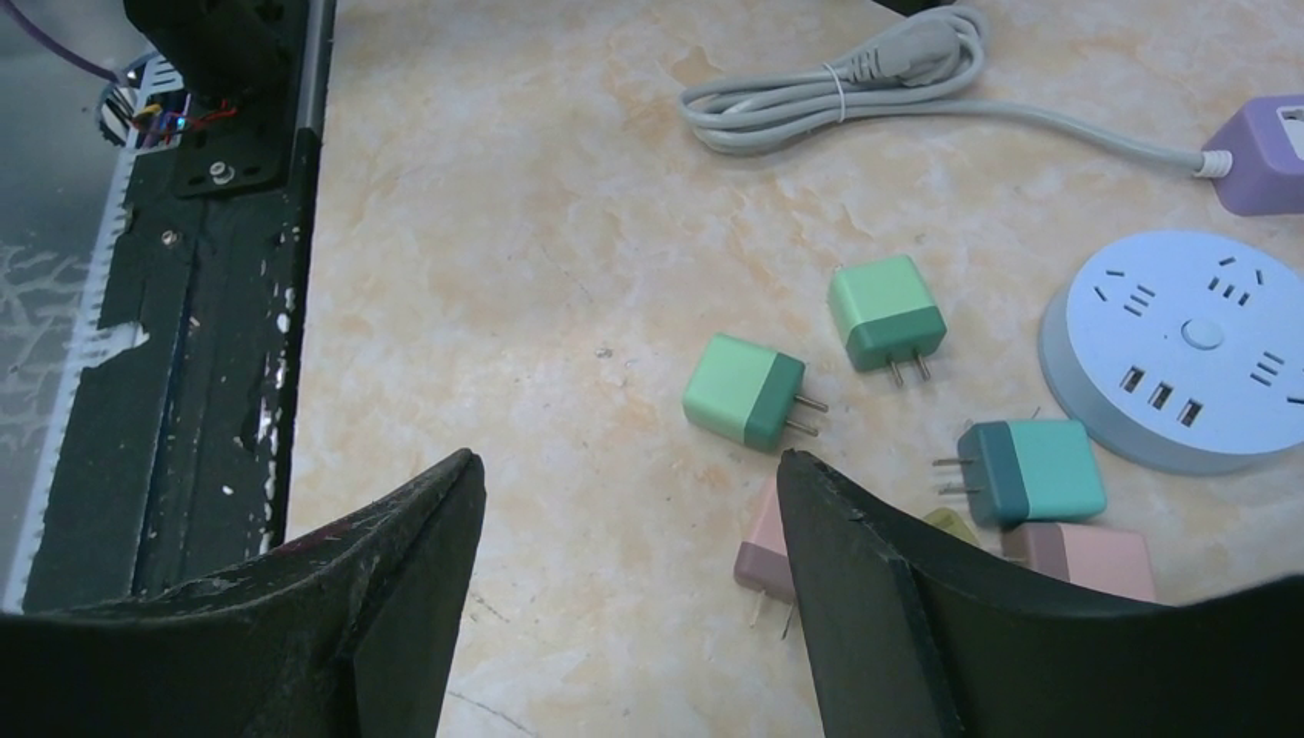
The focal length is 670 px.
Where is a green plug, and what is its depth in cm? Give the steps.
Position in the image: (745, 385)
Edge pixels: (740, 441), (776, 351)
Size in pixels = sqrt((776 - 740)^2 + (441 - 351)^2) = 97 px
Physical size: about 4.3 cm
Depth = focal length * physical size / size in pixels = 670 * 4.3 / 97 = 29.7 cm
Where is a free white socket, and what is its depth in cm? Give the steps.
Position in the image: (1170, 346)
Edge pixels: (1171, 231), (1171, 472)
Size in pixels = 472 - 231 = 241 px
Physical size: about 11.0 cm
Depth = focal length * physical size / size in pixels = 670 * 11.0 / 241 = 30.6 cm
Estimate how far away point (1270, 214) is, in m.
0.331
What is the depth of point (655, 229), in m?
0.368
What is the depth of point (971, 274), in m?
0.336
